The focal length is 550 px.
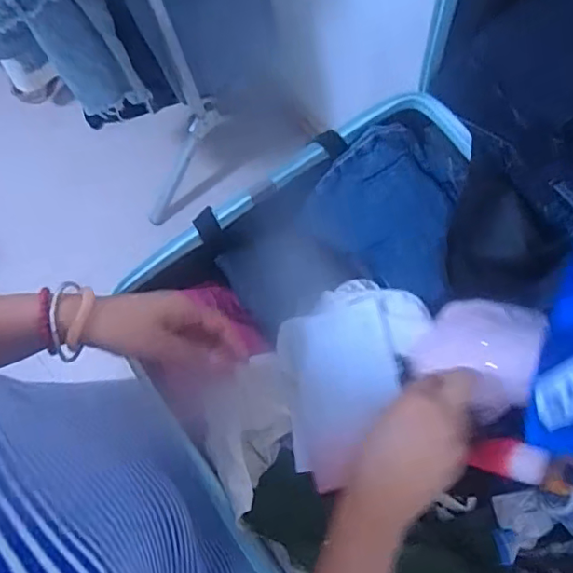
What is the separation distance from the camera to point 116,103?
4.068 feet

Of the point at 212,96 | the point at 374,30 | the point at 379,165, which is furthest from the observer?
the point at 212,96

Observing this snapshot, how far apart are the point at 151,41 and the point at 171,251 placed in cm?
73.1

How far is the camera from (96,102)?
1.235 metres

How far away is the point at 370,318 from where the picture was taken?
55.1 centimetres

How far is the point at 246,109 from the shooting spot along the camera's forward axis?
4.631 ft

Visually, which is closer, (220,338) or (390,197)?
(220,338)

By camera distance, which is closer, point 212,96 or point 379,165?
point 379,165

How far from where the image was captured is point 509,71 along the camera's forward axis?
58.0 cm

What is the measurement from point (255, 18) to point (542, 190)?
81.7cm

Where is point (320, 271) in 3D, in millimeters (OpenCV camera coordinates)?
(41, -16, 646)

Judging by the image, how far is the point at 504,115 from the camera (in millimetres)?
594

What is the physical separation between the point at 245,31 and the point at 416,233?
2.579 ft

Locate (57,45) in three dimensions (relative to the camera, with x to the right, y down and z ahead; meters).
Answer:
(-0.422, -0.446, 1.104)

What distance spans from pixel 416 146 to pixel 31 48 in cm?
92.1

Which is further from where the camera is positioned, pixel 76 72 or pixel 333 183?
pixel 76 72

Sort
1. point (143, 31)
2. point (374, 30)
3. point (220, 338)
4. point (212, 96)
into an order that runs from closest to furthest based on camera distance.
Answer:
point (220, 338)
point (143, 31)
point (374, 30)
point (212, 96)

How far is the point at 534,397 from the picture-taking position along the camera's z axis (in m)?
0.377

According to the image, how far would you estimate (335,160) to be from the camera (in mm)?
626

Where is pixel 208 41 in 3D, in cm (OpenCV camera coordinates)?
(-16.1, -51.7, 122.7)

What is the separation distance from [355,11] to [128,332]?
1.020m

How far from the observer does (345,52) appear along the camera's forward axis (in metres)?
1.290

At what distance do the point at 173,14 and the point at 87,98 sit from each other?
0.254 meters
